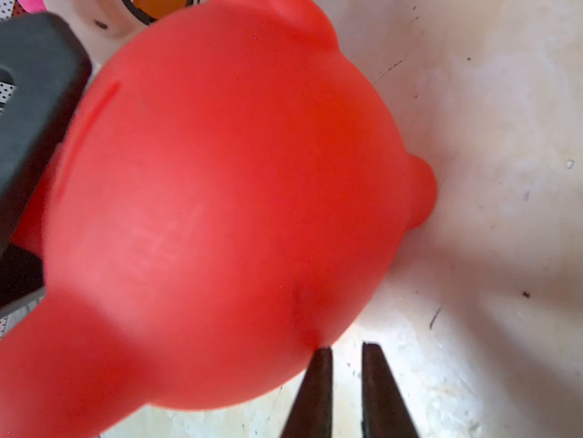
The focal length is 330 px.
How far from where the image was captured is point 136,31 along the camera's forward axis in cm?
18.6

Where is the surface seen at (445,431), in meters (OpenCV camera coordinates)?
(0.055, 0.070, 0.118)

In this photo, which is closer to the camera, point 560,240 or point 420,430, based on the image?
point 560,240

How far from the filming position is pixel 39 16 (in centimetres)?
8.7

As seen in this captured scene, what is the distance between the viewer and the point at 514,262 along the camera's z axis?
0.104 m

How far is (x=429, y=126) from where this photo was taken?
0.127 meters

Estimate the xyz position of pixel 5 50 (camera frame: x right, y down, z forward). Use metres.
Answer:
(-0.068, -0.038, 0.088)

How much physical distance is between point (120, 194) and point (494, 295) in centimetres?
11.4

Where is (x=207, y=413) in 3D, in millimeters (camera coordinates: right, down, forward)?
(-48, 107, 221)

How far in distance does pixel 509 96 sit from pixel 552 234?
0.047m

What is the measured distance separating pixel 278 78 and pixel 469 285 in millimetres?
93

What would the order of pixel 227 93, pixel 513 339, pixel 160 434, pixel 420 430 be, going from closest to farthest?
pixel 227 93, pixel 513 339, pixel 420 430, pixel 160 434

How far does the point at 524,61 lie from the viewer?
10.2 centimetres

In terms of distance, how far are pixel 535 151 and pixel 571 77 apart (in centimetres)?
2.5

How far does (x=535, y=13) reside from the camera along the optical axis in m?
0.100

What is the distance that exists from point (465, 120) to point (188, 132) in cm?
9.9

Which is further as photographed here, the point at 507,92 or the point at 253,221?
the point at 507,92

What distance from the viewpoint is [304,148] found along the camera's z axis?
82mm

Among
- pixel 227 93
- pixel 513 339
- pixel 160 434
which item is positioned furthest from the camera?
pixel 160 434

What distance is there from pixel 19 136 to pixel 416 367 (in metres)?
0.138

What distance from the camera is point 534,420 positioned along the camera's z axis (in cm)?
9.9

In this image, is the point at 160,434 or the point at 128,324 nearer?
the point at 128,324

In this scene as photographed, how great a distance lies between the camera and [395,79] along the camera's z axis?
139 mm
